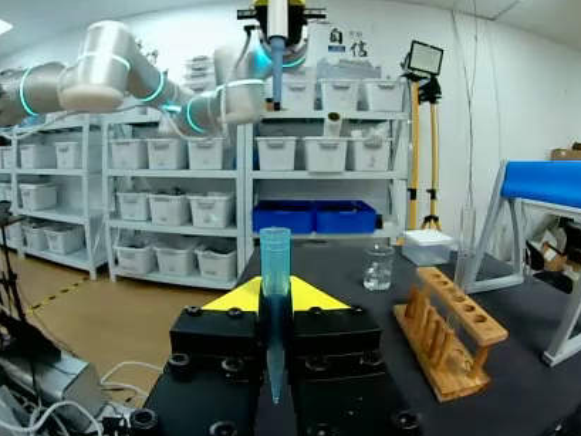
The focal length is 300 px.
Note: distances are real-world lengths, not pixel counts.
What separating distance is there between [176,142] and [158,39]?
4.276ft

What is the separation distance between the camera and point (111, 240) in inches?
87.41

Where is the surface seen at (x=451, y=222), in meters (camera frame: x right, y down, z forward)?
(1.510, 0.088, 2.548)

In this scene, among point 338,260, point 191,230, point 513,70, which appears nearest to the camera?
point 338,260

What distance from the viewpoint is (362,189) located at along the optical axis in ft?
8.414

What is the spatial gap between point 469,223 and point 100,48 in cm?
67.8

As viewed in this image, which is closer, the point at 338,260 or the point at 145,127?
the point at 338,260

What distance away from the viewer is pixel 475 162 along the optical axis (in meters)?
2.473

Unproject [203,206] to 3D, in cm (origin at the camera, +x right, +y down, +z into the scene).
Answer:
(-61.0, -7.2, 205.9)

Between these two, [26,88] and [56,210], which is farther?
[56,210]

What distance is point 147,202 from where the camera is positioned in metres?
2.172

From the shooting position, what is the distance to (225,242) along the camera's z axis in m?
2.418

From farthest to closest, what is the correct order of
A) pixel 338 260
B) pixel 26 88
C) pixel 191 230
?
1. pixel 191 230
2. pixel 338 260
3. pixel 26 88

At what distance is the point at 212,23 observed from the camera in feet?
7.599

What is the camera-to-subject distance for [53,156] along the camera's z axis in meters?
2.268

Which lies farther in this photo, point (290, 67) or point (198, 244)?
point (198, 244)

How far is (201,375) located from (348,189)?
2.569m

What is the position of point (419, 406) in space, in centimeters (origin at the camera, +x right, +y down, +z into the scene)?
(14.4, 21.8, 26.5)

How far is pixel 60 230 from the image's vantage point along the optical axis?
235.1cm

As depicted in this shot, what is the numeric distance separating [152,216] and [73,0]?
2338 mm

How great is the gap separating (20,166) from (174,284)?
2.078m

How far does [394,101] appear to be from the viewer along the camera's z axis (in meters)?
1.914

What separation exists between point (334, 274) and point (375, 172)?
1435 mm
